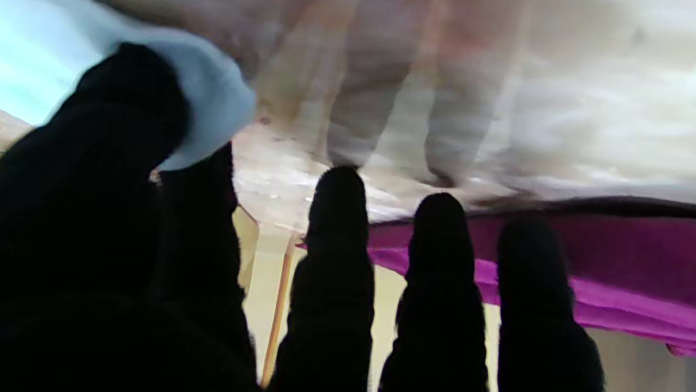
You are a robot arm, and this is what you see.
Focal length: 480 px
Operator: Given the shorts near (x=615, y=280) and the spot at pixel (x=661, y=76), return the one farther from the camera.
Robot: The shorts near (x=615, y=280) lies farther out.
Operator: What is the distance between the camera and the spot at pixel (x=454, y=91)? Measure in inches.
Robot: About 3.6 inches.
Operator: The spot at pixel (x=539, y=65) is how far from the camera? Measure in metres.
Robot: Approximately 0.079 metres.
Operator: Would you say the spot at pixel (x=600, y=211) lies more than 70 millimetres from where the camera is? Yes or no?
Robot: Yes
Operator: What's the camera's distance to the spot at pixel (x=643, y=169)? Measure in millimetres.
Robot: Around 115 millimetres.
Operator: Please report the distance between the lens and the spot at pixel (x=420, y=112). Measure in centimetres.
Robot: 10.4 centimetres or so.
